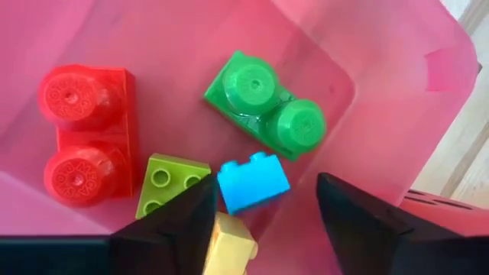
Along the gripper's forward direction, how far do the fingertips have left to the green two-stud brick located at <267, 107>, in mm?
18 mm

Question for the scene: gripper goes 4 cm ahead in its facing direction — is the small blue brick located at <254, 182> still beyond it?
nope

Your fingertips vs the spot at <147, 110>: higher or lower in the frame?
lower

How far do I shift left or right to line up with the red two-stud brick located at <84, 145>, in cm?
left by 7.8 cm

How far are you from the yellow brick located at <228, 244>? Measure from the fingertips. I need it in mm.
40 mm

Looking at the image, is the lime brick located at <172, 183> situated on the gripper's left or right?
left

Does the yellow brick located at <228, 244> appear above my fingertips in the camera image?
nope

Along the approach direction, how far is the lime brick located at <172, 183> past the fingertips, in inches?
0.5 in

